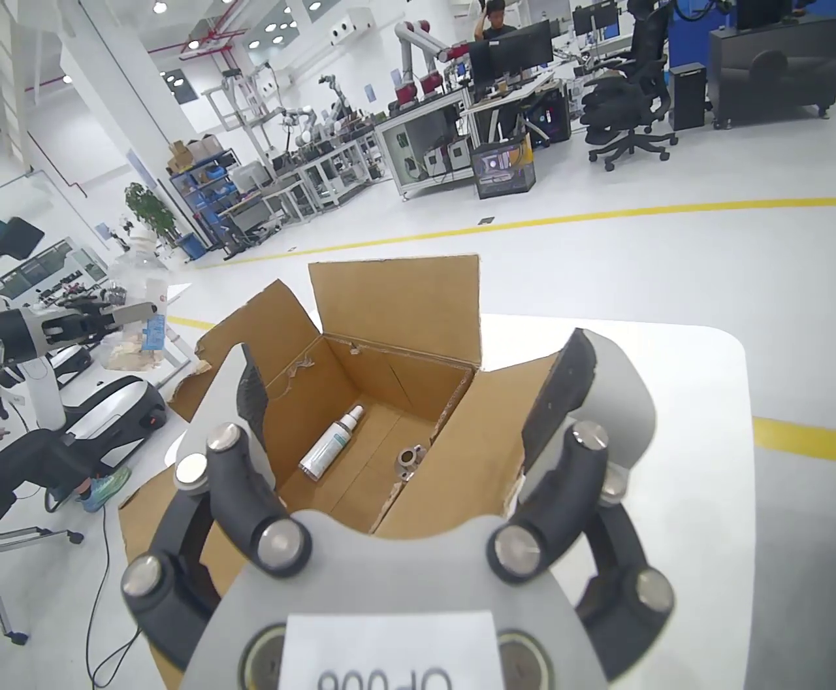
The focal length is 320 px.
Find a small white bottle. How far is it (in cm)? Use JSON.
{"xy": [335, 439], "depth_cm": 51.7}
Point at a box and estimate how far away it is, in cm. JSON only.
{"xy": [399, 344], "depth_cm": 42.4}
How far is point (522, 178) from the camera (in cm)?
271.3
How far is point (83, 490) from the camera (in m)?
1.538
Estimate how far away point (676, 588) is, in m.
0.262
